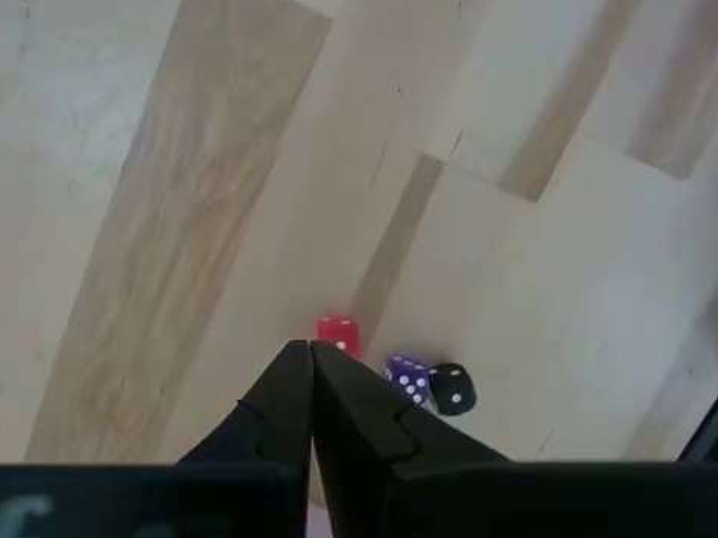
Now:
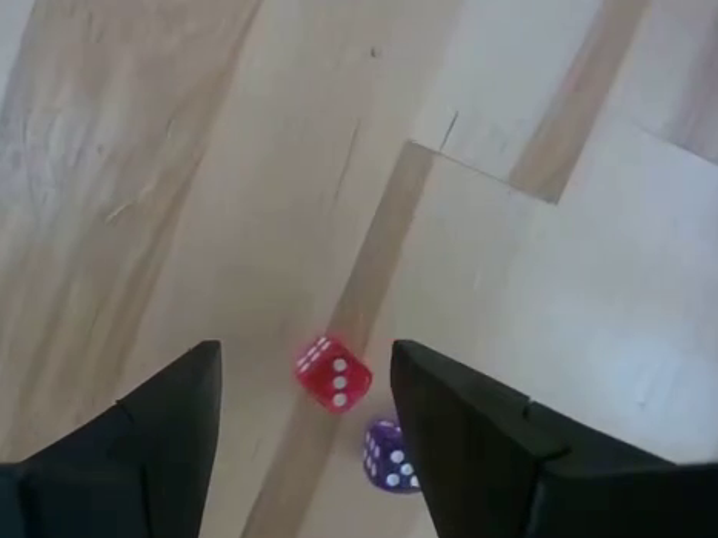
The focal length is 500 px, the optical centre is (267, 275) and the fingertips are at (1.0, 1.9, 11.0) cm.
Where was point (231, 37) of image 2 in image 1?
[297, 78]
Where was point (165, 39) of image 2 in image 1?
[249, 81]
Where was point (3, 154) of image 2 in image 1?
[137, 163]
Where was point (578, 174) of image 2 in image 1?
[556, 178]
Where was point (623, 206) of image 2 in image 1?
[590, 205]
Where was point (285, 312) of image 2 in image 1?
[320, 290]
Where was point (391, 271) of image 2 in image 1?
[402, 258]
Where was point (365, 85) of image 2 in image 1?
[392, 112]
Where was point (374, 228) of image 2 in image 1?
[393, 222]
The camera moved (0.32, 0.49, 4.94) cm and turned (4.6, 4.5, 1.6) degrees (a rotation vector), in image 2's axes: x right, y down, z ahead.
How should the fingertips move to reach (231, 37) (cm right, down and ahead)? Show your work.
Match in image 1: (297, 78)
Lens distortion: small
With the camera's turn undone = (297, 78) rotated by (-4.6, -4.5, -1.6) degrees = (253, 123)
Disparity in y = 123 − 37 = 86 px
Pixels from centre = 123 − 275 = -152 px
Depth = (focal length × move down − pixels from centre × move ahead) ÷ disparity = (500 × 0.49 − (-152) × 4.94) ÷ 86 = (245 − (-750.88)) ÷ 86 = 995.88 ÷ 86 = 11.6 cm
Right of the camera = (x − centre x) × depth ÷ focal length = (231 − 267) × 11.6 ÷ 500 = -0.8 cm
Down from the camera = (y − centre y) × depth ÷ focal length = (37 − 275) × 11.6 ÷ 500 = -5.5 cm
From the fingertips = (right, down, depth) − fingertips = (-0.8, -5.5, 11.6) − (1.0, 1.9, 11.0) = (-1.8, -7.4, 0.6) cm
Between the fingers? no
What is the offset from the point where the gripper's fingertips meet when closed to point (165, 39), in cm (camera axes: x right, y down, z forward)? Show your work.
Match in image 1: (249, 81)
Lens distortion: small
With the camera's turn undone = (249, 81) rotated by (-4.6, -4.5, -1.6) degrees = (206, 126)
Disparity in y = 126 − 39 = 87 px
Pixels from centre = 126 − 275 = -149 px
Depth = (focal length × move down − pixels from centre × move ahead) ÷ disparity = (500 × 0.49 − (-149) × 4.94) ÷ 87 = (245 − (-736.06)) ÷ 87 = 981.06 ÷ 87 = 11.3 cm
Right of the camera = (x − centre x) × depth ÷ focal length = (165 − 267) × 11.3 ÷ 500 = -2.3 cm
Down from the camera = (y − centre y) × depth ÷ focal length = (39 − 275) × 11.3 ÷ 500 = -5.3 cm
From the fingertips = (right, down, depth) − fingertips = (-2.3, -5.3, 11.3) − (1.0, 1.9, 11.0) = (-3.3, -7.2, 0.3) cm
Between the fingers? no
